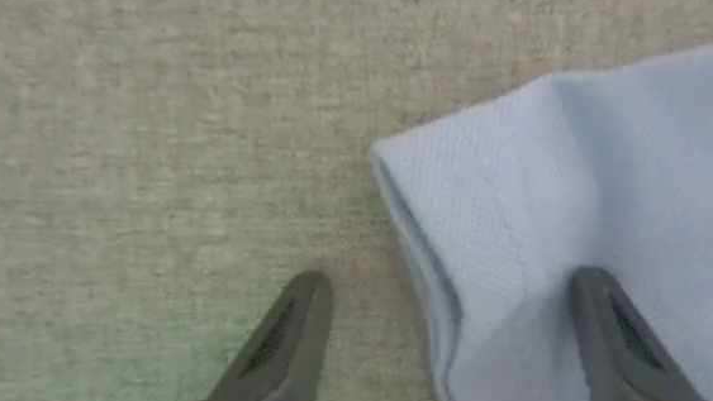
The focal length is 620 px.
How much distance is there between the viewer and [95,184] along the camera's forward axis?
96 mm

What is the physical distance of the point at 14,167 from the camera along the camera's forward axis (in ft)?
0.319

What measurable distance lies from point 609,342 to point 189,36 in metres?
0.075

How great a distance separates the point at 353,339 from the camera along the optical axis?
0.301 feet

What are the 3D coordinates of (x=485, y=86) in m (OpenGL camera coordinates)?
(0.019, 0.017, -0.092)

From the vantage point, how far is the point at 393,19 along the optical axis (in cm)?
9.3

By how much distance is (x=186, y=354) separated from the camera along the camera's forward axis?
0.094 m

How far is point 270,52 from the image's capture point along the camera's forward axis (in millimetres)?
95

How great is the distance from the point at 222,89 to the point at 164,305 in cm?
3.3

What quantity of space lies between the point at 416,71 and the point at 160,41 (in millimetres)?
38

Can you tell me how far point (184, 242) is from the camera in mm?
94

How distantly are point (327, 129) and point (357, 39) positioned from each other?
0.014 meters

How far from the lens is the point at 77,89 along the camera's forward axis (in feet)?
0.318

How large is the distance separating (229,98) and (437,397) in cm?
5.5

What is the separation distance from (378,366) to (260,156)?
3.6 cm

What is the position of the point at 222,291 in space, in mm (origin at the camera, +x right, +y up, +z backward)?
(-20, -14, -94)

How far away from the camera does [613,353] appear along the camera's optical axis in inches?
3.09

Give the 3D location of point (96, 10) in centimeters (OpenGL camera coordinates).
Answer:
(-3.8, 2.8, -9.7)
